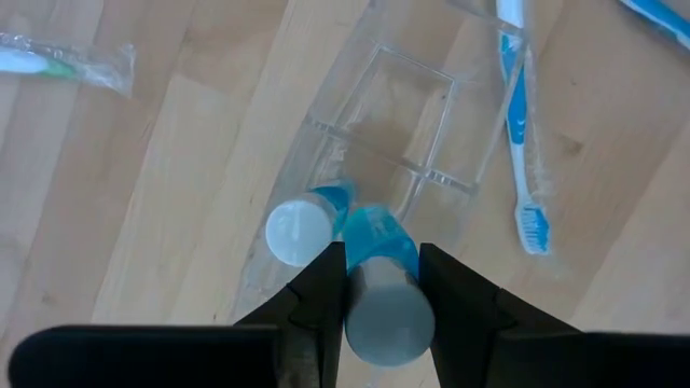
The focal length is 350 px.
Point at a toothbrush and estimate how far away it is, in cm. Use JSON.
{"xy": [530, 215], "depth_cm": 19.7}
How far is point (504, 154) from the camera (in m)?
0.20
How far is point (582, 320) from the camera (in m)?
0.22
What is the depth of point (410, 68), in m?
0.20
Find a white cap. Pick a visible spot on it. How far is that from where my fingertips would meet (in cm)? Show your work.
Where the fingertips would meet: at (380, 258), depth ≈ 11.0 cm
White cap: at (300, 221), depth ≈ 11.5 cm
Forward = object depth − fingertip depth = 11.5 − 11.0 = 0.5 cm
Right of the fingertips ≈ -2.6 cm
Down from the fingertips ≈ -1.1 cm
Total distance = √(forward² + right² + down²) = √(0.5² + (-2.6)² + (-1.1)²) = 2.9 cm
